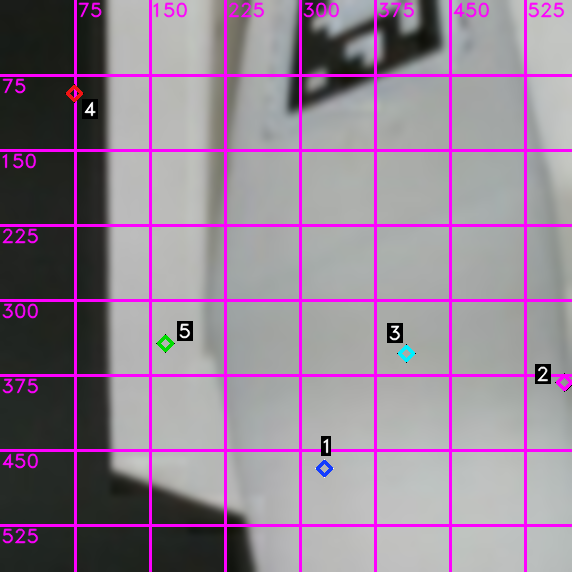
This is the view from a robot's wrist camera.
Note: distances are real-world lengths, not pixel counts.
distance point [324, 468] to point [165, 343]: 82 mm
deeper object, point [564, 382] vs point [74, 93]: point [74, 93]
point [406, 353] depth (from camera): 79 mm
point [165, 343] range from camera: 161 mm
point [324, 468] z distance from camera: 84 mm
